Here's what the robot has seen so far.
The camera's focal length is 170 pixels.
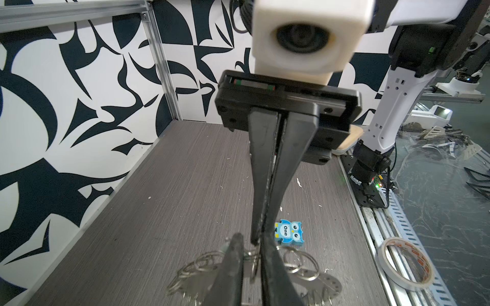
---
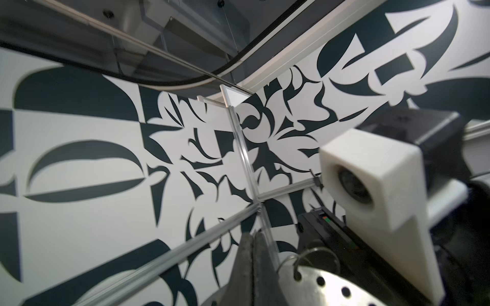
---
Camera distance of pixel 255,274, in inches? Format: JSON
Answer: {"value_in": 2.6}
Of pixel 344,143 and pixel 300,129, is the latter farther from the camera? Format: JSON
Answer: {"value": true}
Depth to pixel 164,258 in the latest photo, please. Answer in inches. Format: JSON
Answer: {"value_in": 17.7}
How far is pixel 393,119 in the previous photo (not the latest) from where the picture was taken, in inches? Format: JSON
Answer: {"value_in": 15.5}
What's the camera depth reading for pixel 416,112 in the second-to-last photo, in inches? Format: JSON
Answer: {"value_in": 29.8}
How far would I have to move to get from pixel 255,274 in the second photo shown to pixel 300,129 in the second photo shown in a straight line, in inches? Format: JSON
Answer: {"value_in": 29.0}
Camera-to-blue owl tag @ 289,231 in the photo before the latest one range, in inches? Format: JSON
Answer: {"value_in": 16.5}
